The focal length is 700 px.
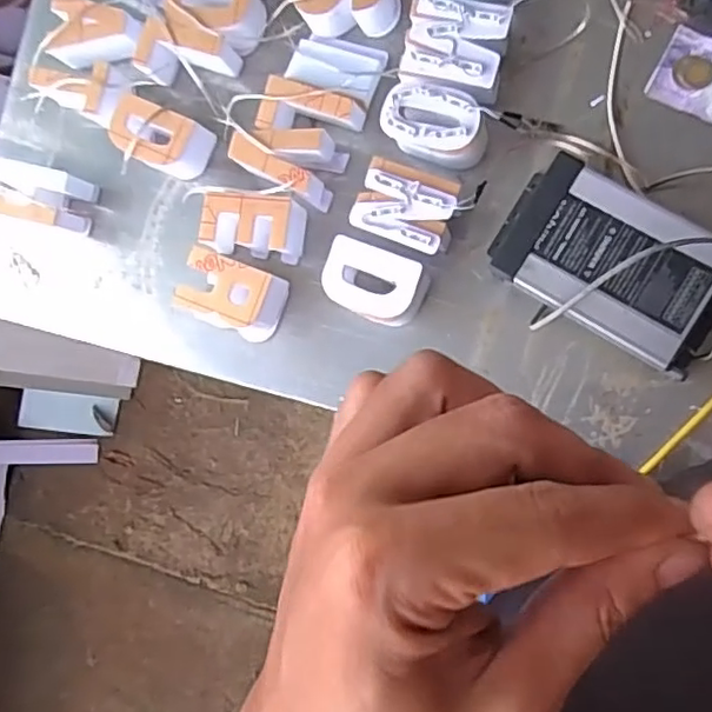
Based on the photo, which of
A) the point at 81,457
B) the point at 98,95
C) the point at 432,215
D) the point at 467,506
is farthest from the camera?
the point at 81,457

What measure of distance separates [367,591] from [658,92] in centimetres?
58.2

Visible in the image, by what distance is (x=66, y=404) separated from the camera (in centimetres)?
158.9

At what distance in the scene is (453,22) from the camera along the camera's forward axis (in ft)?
1.937

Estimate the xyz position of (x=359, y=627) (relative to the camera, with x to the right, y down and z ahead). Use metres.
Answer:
(0.001, 0.058, 0.151)

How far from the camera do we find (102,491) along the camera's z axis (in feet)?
5.446

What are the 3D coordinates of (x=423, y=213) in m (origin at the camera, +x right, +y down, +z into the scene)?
(0.058, -0.121, 0.588)

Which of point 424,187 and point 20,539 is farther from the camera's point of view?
point 20,539

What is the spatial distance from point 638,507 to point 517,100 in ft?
1.745

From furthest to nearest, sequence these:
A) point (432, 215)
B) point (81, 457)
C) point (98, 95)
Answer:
point (81, 457), point (98, 95), point (432, 215)

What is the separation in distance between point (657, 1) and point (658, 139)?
0.403ft

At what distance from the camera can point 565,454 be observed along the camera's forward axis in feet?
0.565

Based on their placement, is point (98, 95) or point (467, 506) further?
point (98, 95)

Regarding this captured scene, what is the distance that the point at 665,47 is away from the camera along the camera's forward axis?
23.09 inches

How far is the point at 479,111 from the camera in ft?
1.907

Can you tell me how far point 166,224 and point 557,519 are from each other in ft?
2.093

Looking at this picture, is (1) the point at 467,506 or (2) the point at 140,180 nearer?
(1) the point at 467,506

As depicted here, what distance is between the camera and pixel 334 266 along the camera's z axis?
611mm

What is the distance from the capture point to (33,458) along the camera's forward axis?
1.681 meters

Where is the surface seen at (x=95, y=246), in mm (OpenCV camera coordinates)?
(-268, -114, 748)

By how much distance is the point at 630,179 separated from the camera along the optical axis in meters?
0.585

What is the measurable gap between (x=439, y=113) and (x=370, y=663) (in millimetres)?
519

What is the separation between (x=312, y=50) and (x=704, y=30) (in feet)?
1.159
